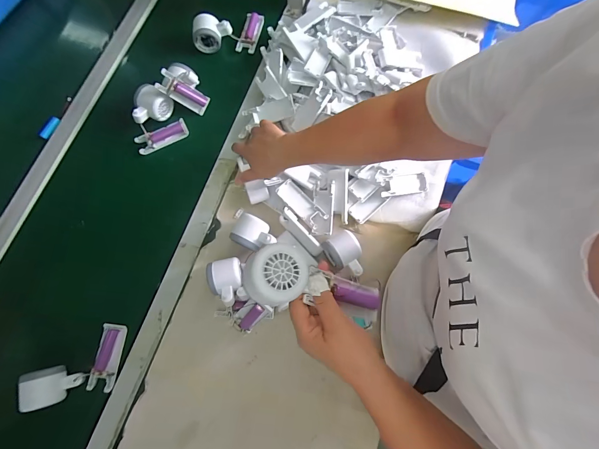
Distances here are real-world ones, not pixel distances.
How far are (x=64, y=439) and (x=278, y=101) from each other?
1.093 m

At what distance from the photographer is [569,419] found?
156 millimetres

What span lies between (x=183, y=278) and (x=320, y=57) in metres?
0.516

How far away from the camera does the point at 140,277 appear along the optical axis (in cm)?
53.9

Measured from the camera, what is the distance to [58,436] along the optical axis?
0.861 meters

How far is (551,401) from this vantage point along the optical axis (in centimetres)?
16.3

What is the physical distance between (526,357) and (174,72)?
69.1cm

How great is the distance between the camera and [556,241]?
18.4 centimetres

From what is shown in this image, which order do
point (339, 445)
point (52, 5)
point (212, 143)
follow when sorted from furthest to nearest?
1. point (52, 5)
2. point (212, 143)
3. point (339, 445)

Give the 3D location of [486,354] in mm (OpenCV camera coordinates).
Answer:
(123, 85, 199)

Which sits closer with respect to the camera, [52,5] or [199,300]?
[199,300]

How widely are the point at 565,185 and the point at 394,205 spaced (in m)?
0.400

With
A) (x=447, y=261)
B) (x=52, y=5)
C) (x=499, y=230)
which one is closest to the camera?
(x=499, y=230)

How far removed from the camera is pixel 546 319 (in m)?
0.175

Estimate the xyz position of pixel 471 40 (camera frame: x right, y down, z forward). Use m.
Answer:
(0.389, -0.416, 0.688)

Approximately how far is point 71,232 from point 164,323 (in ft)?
0.702

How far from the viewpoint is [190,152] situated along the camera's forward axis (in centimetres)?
62.7

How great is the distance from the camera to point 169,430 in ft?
1.604

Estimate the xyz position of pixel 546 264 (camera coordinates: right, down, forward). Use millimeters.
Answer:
(150, 24, 185)

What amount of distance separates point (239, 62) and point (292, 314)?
0.621 m

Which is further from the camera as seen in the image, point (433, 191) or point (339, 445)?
point (433, 191)

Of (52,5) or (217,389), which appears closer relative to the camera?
(217,389)

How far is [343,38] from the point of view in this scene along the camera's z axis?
650mm
